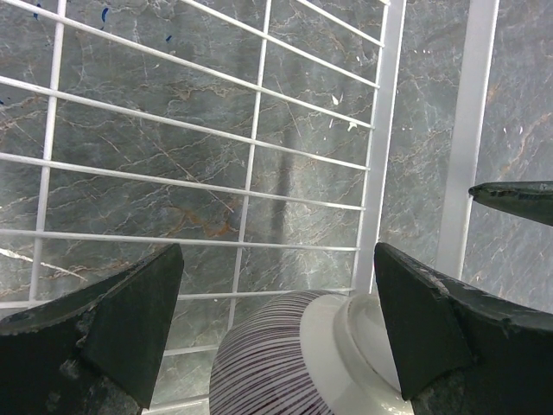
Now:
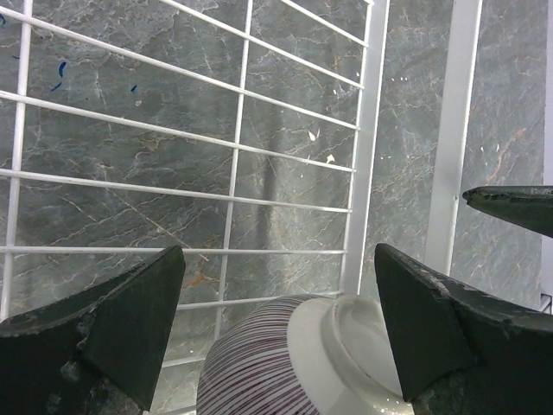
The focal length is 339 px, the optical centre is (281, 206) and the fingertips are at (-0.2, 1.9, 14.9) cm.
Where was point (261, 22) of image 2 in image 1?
out of view
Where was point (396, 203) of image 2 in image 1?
[416, 176]
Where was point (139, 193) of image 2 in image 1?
[171, 139]
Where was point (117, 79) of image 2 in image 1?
[154, 29]
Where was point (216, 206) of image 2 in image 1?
[242, 159]
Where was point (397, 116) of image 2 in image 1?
[419, 88]
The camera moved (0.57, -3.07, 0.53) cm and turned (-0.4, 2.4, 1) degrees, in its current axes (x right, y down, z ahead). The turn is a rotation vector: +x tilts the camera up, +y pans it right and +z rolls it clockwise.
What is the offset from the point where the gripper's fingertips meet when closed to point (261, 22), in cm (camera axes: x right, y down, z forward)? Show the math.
Match in image 1: out of view, so can't triangulate
Depth by eye ≈ 21.5 cm
Right of the camera ≈ -1.3 cm
Down from the camera ≈ -11.9 cm
From the fingertips = (right, down, depth) - fingertips = (-1.3, -11.9, 21.5) - (-0.2, 1.9, 14.9) = (-1.1, -13.8, 6.6) cm
Is that point where the fingertips would close? no
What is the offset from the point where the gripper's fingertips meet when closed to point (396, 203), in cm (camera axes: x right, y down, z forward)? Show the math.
Match in image 1: (416, 176)
Lens distortion: small
With the camera's turn undone = (416, 176) rotated by (0.4, -2.4, -1) degrees = (399, 172)
Parallax in y = 172 - 203 = -31 px
Pixels from centre = 172 - 206 = -34 px
Depth = (focal length * move down - pixels from centre * move ahead) / parallax = (339 * (-3.07) - (-34) * 0.53) / (-31) = (-1040.73 - (-18.02)) / (-31) = -1022.71 / (-31) = 33.0 cm
Right of the camera = (x - centre x) * depth / focal length = (396 - 281) * 33.0 / 339 = 11.2 cm
Down from the camera = (y - centre y) * depth / focal length = (203 - 206) * 33.0 / 339 = -0.3 cm
From the fingertips = (right, down, depth) - fingertips = (11.2, -0.3, 33.0) - (-0.2, 1.9, 14.9) = (11.4, -2.2, 18.1) cm
Is that point where the fingertips would close? no
